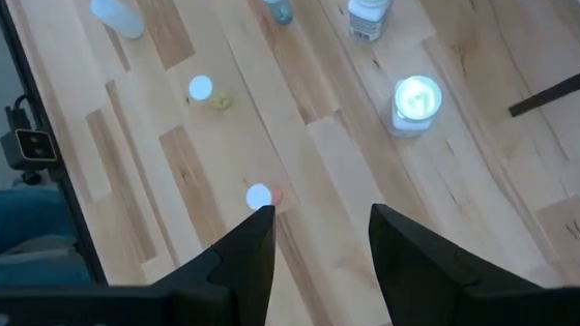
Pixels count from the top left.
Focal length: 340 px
What's the distance from my viewpoint to the surface at <447, 26> in inches? Leave out the unit. 14.4
Guess how far the surface at <439, 46> is from the lens. (in inches) Leave out the unit. 14.5
Can you tell me whether the surface at <89, 188> or the surface at <252, 223> is closer to the camera? surface at <252, 223>
How far is the surface at <322, 129> from where the picture was taken in inches? Leave out the unit. 15.4
Nearer to camera: the surface at <419, 279>, or the surface at <330, 175>? surface at <419, 279>
Could you tell me how far apart the surface at <419, 279> and the surface at <322, 129> really are in inches? Leave out the unit. 12.8
What's the distance between the surface at <89, 188> and the surface at <330, 175> in inches? Leave out the unit. 12.7
